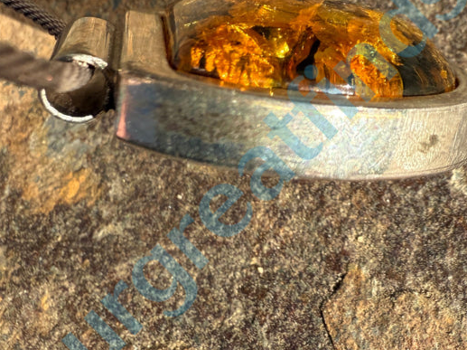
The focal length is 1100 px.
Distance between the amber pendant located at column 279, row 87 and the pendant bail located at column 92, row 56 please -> 0.02 m
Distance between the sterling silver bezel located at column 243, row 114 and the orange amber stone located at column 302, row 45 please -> 0.01 m
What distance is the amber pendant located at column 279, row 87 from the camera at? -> 0.10 m
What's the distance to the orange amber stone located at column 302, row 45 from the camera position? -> 0.10 m
